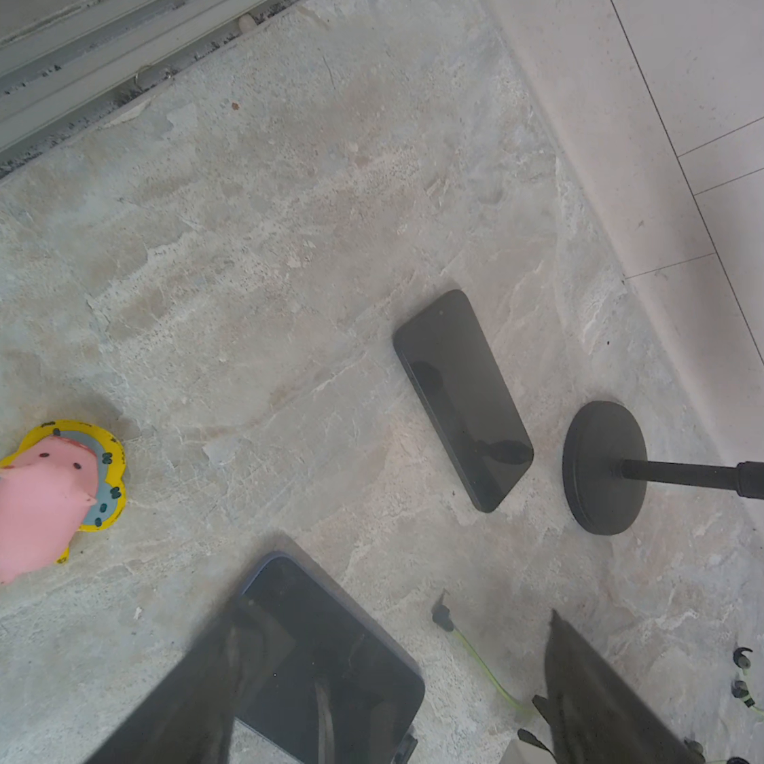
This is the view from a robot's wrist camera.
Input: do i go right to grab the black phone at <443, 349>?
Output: yes
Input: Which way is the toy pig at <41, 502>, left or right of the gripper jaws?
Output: left
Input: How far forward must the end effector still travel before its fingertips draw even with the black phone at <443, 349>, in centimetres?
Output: 22.4 cm
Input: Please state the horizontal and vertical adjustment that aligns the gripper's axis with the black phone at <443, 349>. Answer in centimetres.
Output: 3.0 cm to the right, 4.1 cm down
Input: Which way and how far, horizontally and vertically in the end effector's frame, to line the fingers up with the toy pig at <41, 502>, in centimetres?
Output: 13.0 cm to the left, 2.5 cm down
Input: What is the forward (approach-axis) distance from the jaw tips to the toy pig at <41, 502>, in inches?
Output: 2.6 in
